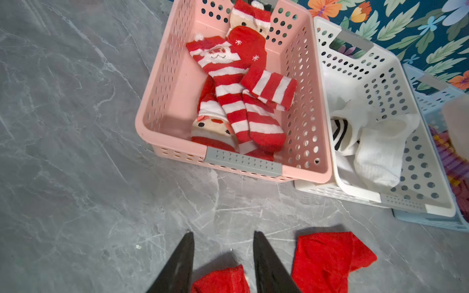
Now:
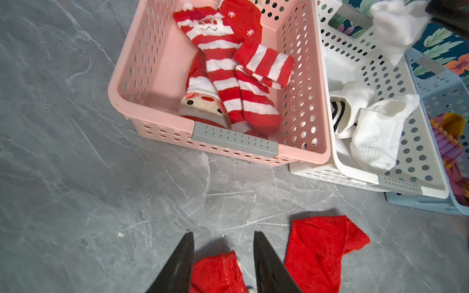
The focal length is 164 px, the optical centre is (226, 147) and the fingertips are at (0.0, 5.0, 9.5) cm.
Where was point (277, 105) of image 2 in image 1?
[282, 124]
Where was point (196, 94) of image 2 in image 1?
[207, 117]
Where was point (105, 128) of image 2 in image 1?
[126, 148]
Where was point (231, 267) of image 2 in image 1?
[238, 280]
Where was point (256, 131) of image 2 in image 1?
[262, 150]
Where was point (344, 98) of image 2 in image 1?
[345, 117]
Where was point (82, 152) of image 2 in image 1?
[106, 170]
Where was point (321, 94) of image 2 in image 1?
[322, 116]
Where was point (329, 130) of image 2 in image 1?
[331, 150]
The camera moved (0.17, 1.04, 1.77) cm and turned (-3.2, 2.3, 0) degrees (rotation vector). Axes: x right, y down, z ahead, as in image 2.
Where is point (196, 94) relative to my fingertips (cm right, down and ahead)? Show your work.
Match in image 1: (207, 117)
Lens distortion: small, but non-square pixels can throw off triangulation
Estimated depth ≈ 20.6 cm
Right of the camera ≈ -3.8 cm
Down from the camera ≈ -6.2 cm
Offset = (right, down, depth) - fingertips = (-3.8, -6.2, 20.6) - (0.0, 5.0, 9.5) = (-3.8, -11.2, 11.1) cm
Is that point where the fingertips would close? no
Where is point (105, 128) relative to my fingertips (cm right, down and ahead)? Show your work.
Match in image 1: (126, 148)
Lens distortion: small
With the camera's turn undone = (126, 148) rotated by (3.2, -2.3, 0) degrees = (117, 139)
Disparity in x = 117 - 105 = 12 px
Pixels from centre = 117 - 226 = -109 px
Depth = (focal length · move right - pixels from centre · move ahead) / disparity = (164 · 0.17 - (-109) · 1.77) / 12 = (27.88 - (-192.93)) / 12 = 220.81 / 12 = 18.4 cm
Right of the camera = (x - centre x) · depth / focal length = (105 - 226) · 18.4 / 164 = -13.6 cm
Down from the camera = (y - centre y) · depth / focal length = (128 - 147) · 18.4 / 164 = -2.1 cm
Offset = (right, down, depth) - fingertips = (-13.6, -2.1, 18.4) - (0.0, 5.0, 9.5) = (-13.6, -7.1, 8.9) cm
Is that point where the fingertips would close? no
